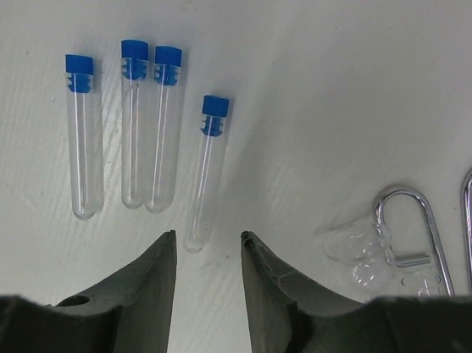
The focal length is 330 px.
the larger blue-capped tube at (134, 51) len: 86 millimeters
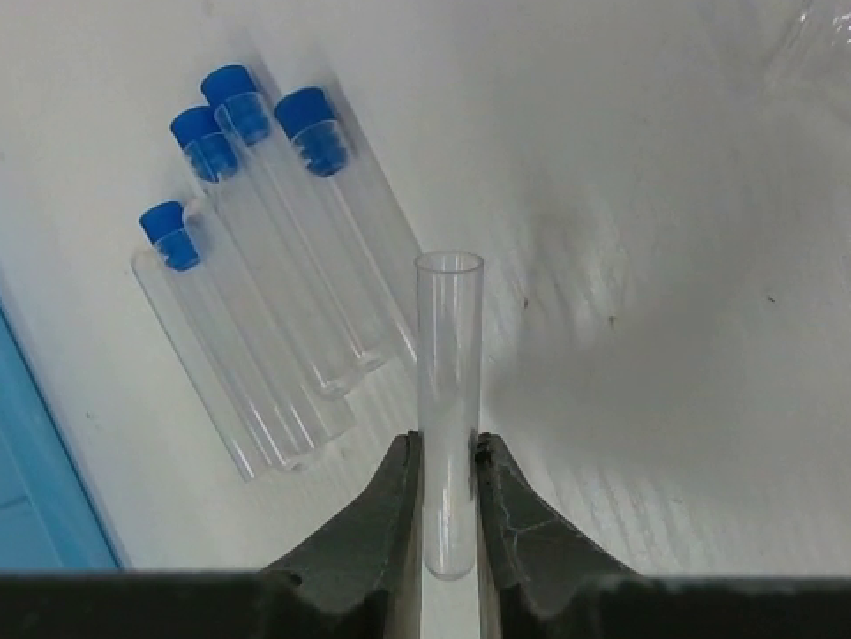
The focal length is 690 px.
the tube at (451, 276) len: 78 millimeters
